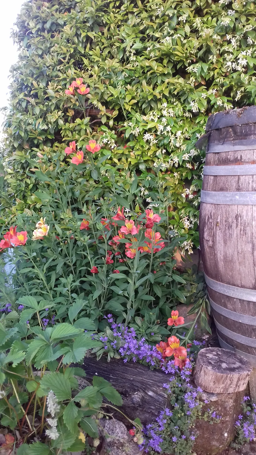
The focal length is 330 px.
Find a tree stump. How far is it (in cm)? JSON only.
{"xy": [221, 371], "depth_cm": 111.9}
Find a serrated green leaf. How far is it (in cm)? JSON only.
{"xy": [56, 386], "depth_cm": 85.3}
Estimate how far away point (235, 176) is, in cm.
119.7
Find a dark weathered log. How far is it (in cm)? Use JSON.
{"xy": [132, 386], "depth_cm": 119.4}
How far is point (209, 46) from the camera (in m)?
1.570
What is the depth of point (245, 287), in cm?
121.4
